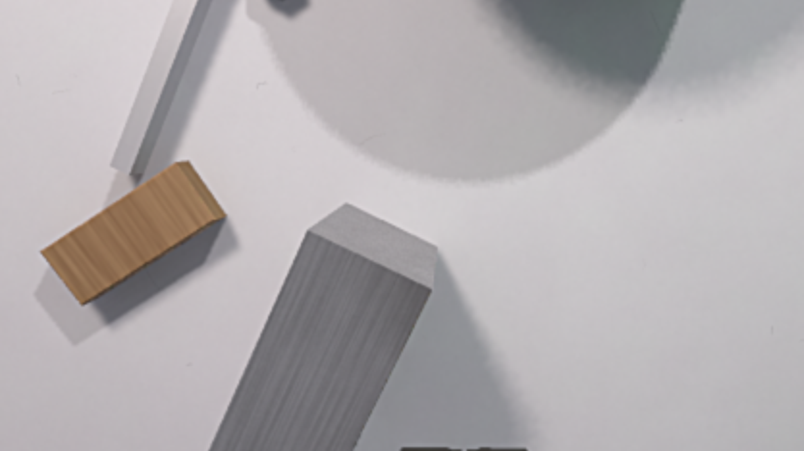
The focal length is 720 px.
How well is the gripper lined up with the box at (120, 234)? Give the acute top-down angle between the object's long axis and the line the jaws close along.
32°
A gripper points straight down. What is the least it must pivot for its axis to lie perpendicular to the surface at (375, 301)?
0°
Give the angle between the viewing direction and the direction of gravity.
9°
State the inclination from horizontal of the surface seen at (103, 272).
0°
